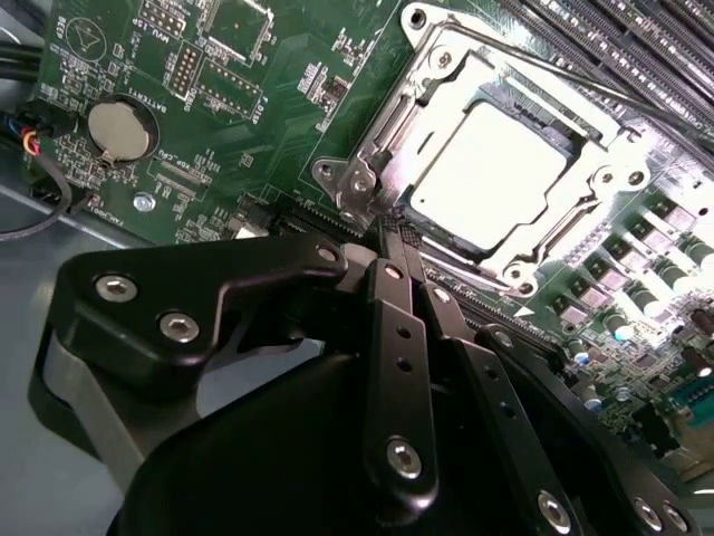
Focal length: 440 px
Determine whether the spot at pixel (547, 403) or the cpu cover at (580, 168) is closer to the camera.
The spot at pixel (547, 403)
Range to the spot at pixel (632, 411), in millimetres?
About 218 millimetres
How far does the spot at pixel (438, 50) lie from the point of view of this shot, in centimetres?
About 13.0 centimetres
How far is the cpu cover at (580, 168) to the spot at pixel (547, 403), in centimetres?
About 8.7 centimetres
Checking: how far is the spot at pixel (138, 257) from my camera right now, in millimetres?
About 83 millimetres
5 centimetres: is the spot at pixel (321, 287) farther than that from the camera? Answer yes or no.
Yes
